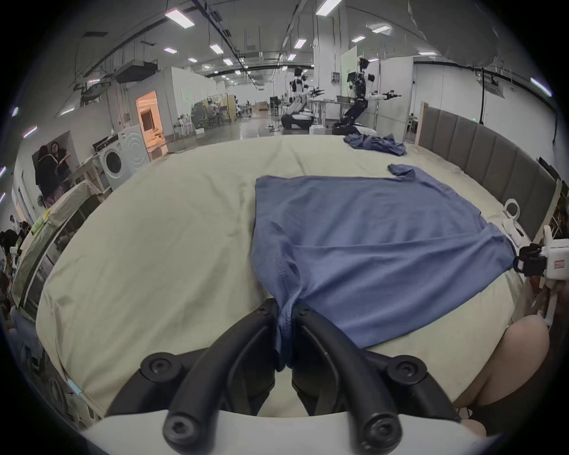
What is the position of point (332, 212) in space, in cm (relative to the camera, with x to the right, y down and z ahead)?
(8.5, -2.8, 29.0)

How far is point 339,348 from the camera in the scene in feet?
0.198

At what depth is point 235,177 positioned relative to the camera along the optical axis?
437 mm

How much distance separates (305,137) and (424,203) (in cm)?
72.7

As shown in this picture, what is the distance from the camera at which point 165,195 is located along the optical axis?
39.9 cm

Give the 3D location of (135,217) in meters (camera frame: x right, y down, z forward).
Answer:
(-0.392, -0.028, 0.329)

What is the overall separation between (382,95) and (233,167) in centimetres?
268.6

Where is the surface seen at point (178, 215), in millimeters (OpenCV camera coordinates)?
(-229, -28, 318)

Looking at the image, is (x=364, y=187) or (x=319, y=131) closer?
(x=364, y=187)

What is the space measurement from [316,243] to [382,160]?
55.1cm

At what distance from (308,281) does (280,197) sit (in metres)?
0.202

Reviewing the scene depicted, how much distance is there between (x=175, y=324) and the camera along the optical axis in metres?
0.151

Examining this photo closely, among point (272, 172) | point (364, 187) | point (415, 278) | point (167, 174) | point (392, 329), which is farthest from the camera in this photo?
point (167, 174)

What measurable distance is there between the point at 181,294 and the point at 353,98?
3048 millimetres

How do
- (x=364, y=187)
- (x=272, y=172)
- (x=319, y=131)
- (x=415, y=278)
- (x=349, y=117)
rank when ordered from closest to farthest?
(x=415, y=278), (x=364, y=187), (x=272, y=172), (x=349, y=117), (x=319, y=131)

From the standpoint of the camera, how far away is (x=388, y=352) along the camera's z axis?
0.401 ft

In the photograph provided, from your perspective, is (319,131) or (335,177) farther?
(319,131)

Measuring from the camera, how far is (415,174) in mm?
418

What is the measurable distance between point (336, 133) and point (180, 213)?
8.963 feet

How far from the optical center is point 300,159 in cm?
52.8

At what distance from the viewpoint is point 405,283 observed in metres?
0.168

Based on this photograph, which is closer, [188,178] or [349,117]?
[188,178]

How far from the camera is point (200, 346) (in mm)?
135
